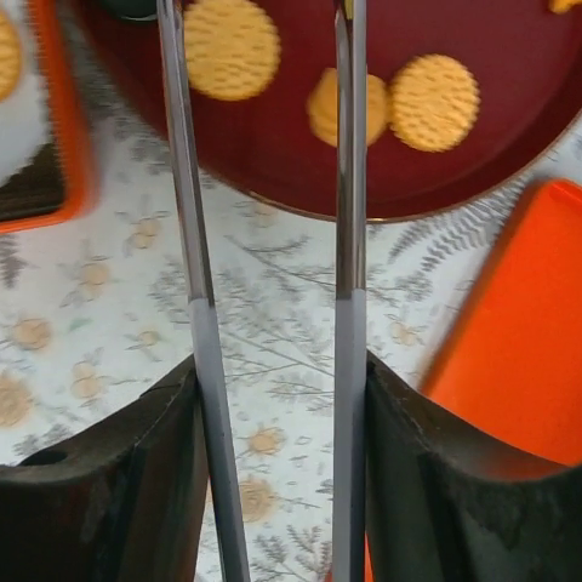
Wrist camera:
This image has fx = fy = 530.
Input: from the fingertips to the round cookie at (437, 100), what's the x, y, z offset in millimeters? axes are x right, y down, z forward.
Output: 79, -121, 123
